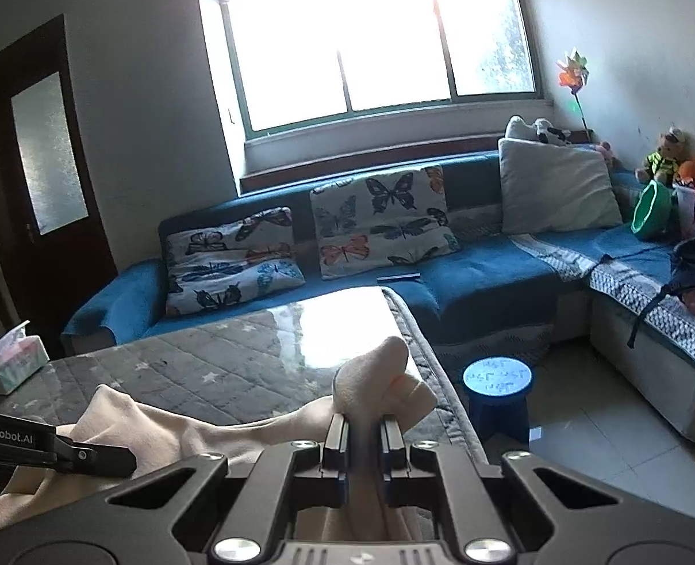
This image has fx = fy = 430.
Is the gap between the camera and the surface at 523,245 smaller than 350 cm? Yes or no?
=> Yes
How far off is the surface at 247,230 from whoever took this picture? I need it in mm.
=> 1895 mm
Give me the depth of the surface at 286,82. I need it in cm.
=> 261.0 cm
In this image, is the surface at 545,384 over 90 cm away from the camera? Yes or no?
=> Yes
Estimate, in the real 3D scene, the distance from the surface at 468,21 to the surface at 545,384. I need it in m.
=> 2.511 m
